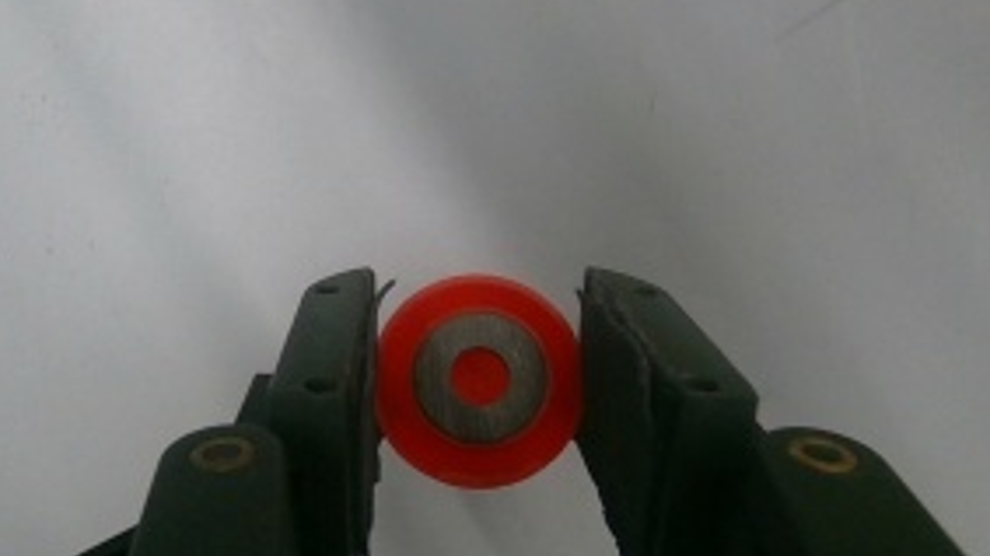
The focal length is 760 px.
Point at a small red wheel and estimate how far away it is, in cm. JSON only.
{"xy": [477, 347], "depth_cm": 8.9}
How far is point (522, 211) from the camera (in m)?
0.145
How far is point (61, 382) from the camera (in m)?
0.141
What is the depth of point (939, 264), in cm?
14.3
